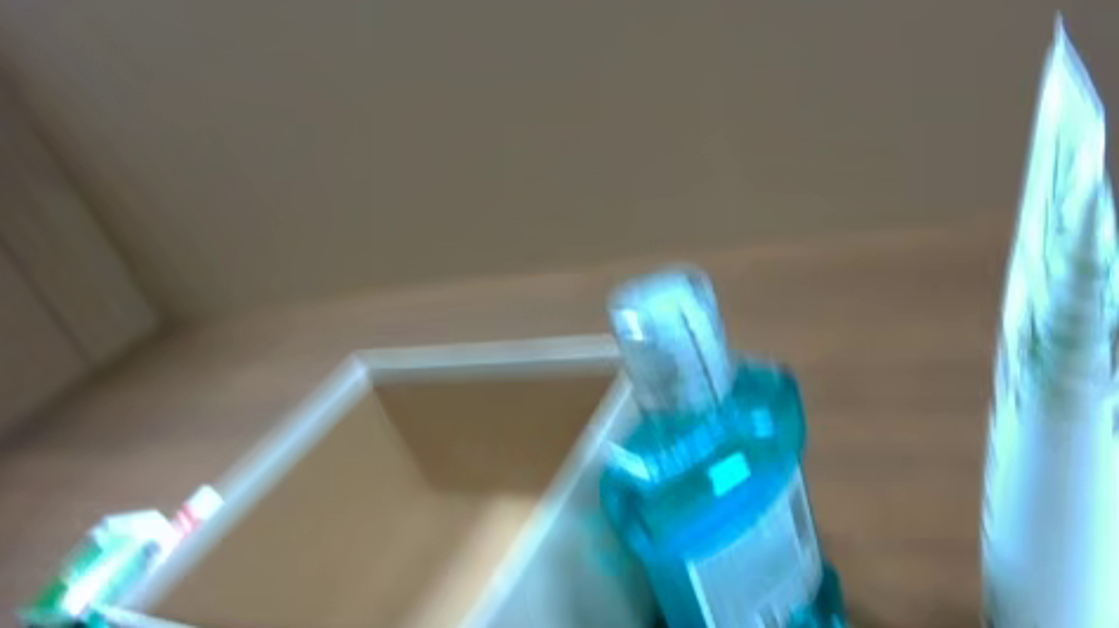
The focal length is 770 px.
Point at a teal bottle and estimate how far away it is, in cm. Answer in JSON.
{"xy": [702, 487], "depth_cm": 24.0}
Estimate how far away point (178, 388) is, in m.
0.80
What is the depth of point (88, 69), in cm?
81.9
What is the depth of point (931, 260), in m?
0.54
